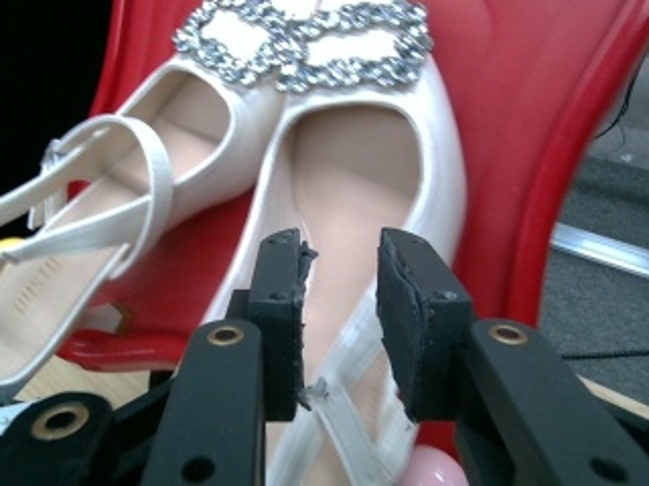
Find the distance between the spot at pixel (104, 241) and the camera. Estimated at 17.0 cm.
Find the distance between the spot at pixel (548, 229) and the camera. Estimated at 16.6 cm.
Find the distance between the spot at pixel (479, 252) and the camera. Estimated at 17.9 cm.
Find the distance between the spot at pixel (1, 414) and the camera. Estimated at 37.3 cm.
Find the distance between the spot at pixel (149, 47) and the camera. Estimated at 26.2 cm.
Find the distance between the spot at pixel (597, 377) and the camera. Estimated at 111.5 cm.
